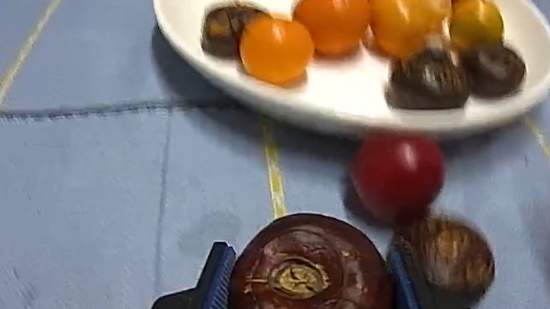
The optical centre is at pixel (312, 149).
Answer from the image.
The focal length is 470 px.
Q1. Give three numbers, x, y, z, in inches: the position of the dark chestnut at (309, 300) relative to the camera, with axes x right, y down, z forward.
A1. (0.0, 1.5, 4.1)

